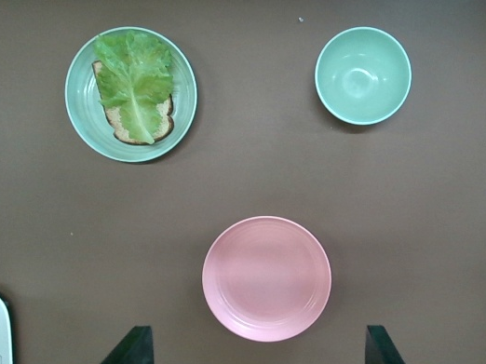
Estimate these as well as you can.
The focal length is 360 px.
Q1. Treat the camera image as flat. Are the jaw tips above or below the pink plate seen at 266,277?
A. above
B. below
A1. B. below

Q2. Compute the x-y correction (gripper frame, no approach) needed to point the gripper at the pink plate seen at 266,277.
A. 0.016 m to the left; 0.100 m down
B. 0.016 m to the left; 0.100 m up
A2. A. 0.016 m to the left; 0.100 m down

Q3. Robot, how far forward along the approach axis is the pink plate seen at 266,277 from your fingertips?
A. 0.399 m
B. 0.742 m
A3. A. 0.399 m

